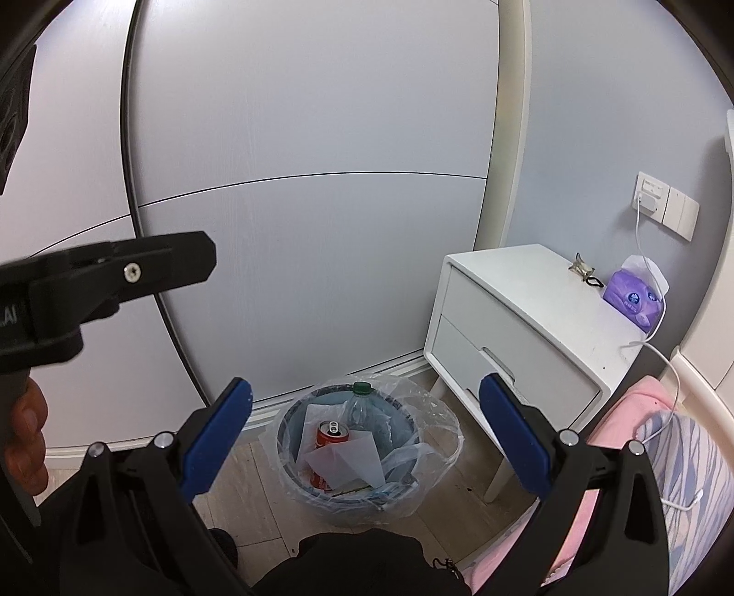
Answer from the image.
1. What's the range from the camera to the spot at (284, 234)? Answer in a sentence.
Along the camera's viewing axis, the spot at (284, 234) is 48.8 centimetres out.
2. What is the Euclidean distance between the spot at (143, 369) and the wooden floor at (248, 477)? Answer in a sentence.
The spot at (143, 369) and the wooden floor at (248, 477) are 40.4 centimetres apart.
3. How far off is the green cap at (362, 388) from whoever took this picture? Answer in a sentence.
From the lens, the green cap at (362, 388) is about 49.6 centimetres away.
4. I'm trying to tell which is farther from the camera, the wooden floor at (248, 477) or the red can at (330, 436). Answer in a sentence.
Between the wooden floor at (248, 477) and the red can at (330, 436), the more distant from the lens is the wooden floor.
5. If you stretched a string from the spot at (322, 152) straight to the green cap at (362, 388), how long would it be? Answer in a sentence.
The direct distance between the spot at (322, 152) and the green cap at (362, 388) works out to 42.7 centimetres.
